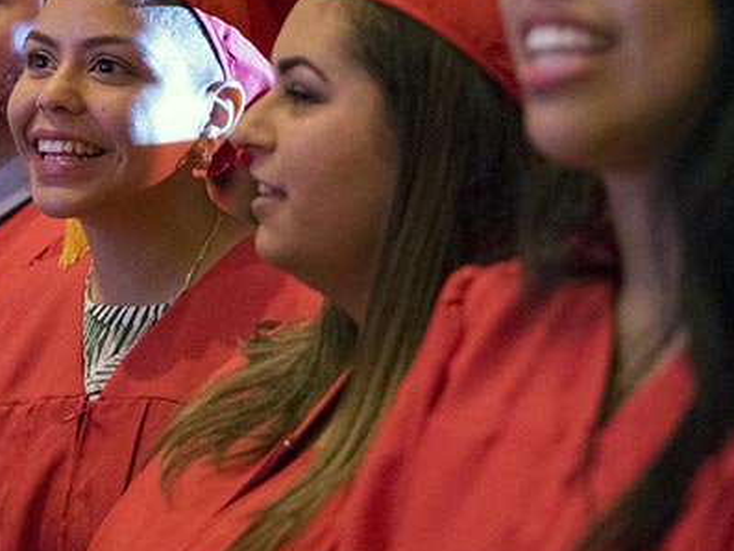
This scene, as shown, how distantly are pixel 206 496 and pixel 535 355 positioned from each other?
55 centimetres

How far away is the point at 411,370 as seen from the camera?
1701 mm

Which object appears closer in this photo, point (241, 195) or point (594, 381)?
point (594, 381)

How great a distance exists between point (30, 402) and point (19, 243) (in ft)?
1.52

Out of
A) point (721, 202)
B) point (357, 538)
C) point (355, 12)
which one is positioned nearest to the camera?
point (721, 202)

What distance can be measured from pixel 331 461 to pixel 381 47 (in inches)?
16.4

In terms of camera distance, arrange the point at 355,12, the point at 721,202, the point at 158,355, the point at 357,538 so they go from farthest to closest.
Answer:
the point at 158,355 → the point at 355,12 → the point at 357,538 → the point at 721,202

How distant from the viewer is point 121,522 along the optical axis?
2011 millimetres

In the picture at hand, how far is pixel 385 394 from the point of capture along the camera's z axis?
1826mm

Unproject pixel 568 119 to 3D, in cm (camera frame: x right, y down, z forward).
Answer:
(14, -11, 136)

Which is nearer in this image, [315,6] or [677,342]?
[677,342]

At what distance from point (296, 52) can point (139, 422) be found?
574 millimetres

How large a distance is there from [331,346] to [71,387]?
1.81 ft

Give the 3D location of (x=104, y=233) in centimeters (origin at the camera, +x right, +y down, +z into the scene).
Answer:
(-34, -5, 247)

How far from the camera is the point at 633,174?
4.71 ft

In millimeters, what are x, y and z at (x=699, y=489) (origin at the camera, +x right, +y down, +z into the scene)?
(215, 138, 1283)

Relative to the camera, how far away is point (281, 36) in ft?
6.59

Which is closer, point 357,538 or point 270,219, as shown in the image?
point 357,538

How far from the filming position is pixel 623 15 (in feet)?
4.41

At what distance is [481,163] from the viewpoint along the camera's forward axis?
191 centimetres

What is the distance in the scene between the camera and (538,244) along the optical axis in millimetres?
1564

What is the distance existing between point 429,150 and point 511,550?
23.6 inches

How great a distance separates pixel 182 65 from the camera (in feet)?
8.06
